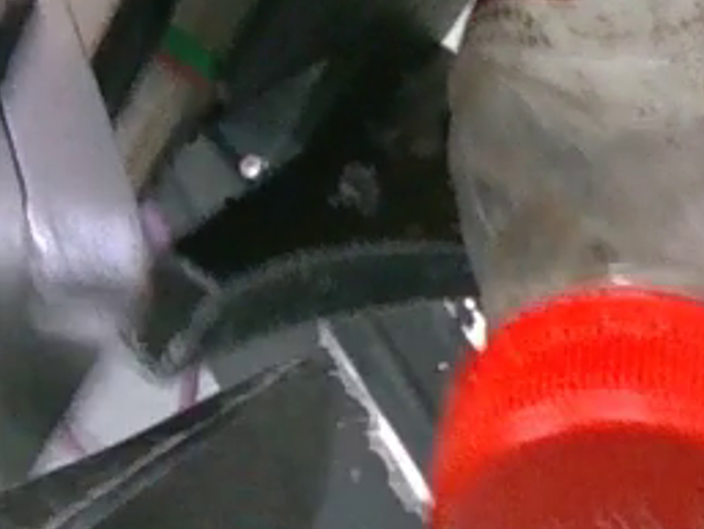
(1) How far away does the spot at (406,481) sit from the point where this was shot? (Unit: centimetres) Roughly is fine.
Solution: Approx. 53 centimeters.
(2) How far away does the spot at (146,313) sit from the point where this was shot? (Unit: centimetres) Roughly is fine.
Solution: Approx. 17 centimeters.
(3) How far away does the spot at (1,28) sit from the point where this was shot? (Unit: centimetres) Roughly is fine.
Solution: Approx. 10 centimeters.
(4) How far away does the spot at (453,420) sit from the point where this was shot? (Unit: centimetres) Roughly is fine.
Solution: Approx. 12 centimeters.
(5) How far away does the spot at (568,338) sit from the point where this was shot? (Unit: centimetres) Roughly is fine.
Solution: Approx. 11 centimeters.
